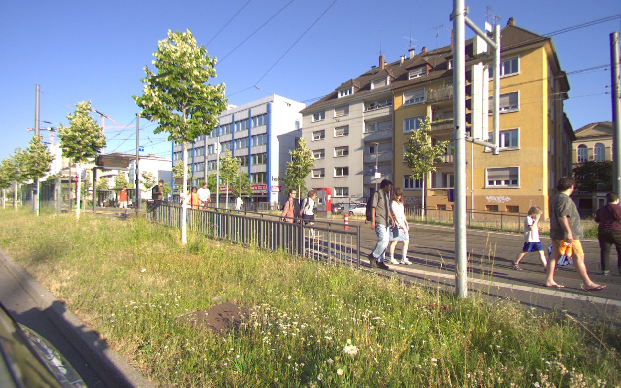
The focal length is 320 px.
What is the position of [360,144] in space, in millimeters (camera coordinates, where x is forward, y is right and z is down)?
(42588, 7205, -6232)

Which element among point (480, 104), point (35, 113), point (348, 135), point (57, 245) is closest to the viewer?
point (480, 104)

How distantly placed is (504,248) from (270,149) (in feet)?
156

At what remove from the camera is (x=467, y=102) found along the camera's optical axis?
16.0 feet

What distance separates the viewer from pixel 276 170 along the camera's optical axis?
55849 millimetres

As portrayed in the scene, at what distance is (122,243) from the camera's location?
869 cm

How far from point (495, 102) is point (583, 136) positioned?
9712 centimetres

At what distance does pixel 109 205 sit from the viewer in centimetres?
5133

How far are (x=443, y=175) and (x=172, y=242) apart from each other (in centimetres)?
3335

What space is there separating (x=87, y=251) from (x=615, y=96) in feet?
64.1

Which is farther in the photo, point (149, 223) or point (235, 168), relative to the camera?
point (235, 168)

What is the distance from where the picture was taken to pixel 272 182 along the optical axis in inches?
2171

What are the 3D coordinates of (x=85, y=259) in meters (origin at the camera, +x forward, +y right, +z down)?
(7.08, -4.83, 1.41)

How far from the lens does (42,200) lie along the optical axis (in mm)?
25573

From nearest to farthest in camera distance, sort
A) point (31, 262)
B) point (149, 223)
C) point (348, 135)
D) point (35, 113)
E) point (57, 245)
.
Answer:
point (31, 262) < point (57, 245) < point (149, 223) < point (35, 113) < point (348, 135)

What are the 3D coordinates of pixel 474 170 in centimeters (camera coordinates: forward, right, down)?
(3089, 1619, -206)

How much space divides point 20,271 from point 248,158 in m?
53.0

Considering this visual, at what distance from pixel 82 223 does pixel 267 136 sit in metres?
42.5

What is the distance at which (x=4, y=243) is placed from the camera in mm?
9633

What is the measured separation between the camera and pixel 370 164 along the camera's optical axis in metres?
42.8

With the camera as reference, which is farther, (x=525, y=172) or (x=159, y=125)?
(x=525, y=172)

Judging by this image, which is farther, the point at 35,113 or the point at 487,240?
the point at 35,113

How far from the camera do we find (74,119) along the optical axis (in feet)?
47.4
